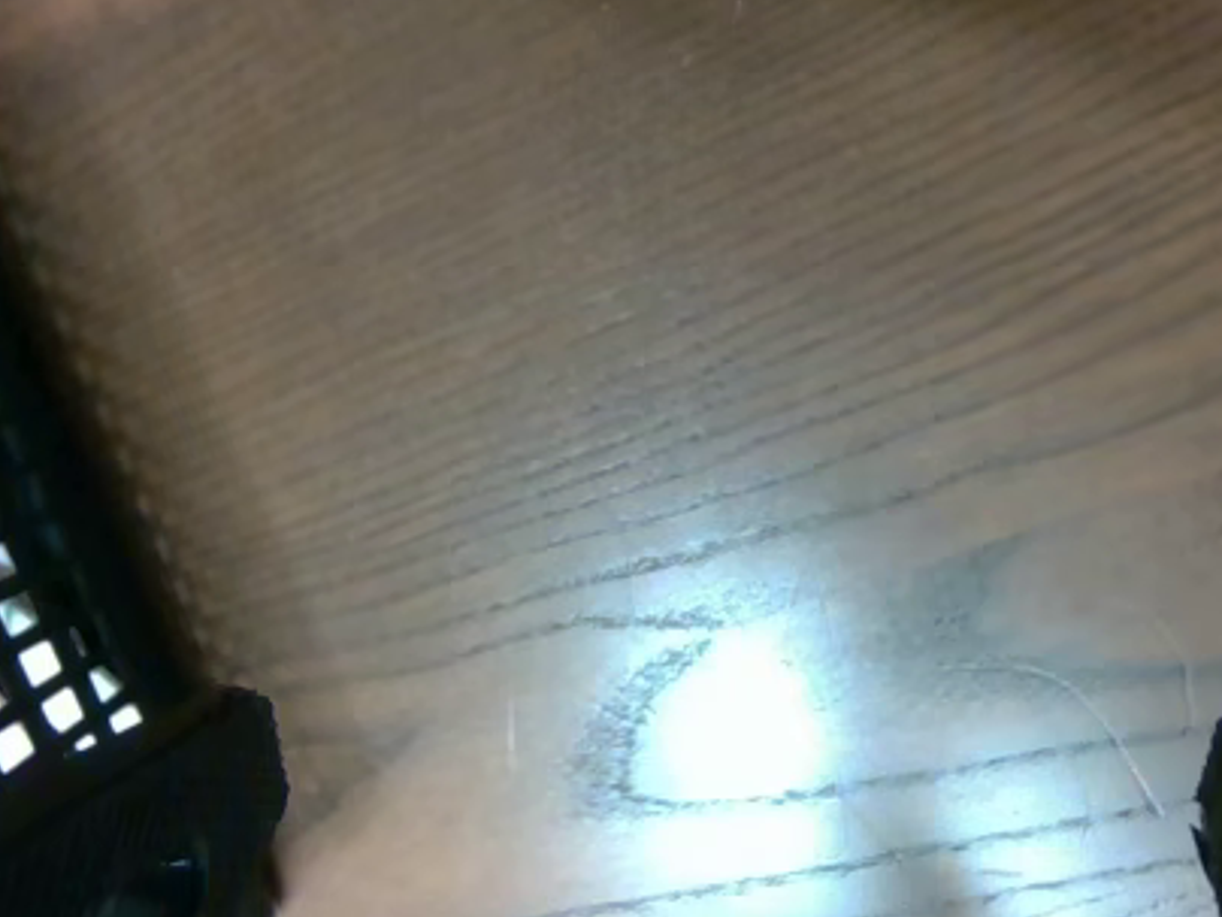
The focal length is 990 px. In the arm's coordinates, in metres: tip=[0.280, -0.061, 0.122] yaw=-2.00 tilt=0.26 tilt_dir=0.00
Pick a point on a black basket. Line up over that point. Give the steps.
Black basket: pixel (65, 803)
Where the gripper would land: (799, 456)
Error right in the picture ~ -0.047 m
Error up in the picture ~ 0.011 m, ignoring height (the point only appears below the landing spot because of the viewpoint)
Picture right, in the arm's axes = (cos(yaw), sin(yaw)) = (cos(-2.00), sin(-2.00)) = (-0.416, -0.909)
Picture up, in the arm's axes = (-sin(yaw), cos(yaw)) = (0.909, -0.416)
Move = error right * picture right + error up * picture up = -0.047 * (-0.416, -0.909) + 0.011 * (0.909, -0.416) = (0.030, 0.038) m
Target = tip + move = (0.280, -0.061) + (0.030, 0.038) = (0.310, -0.023) m
Distance to move = sqrt(0.030**2 + 0.038**2) = 0.048 m
Lined up already (within 0.02 m)? 0.048 >= 0.02, so no
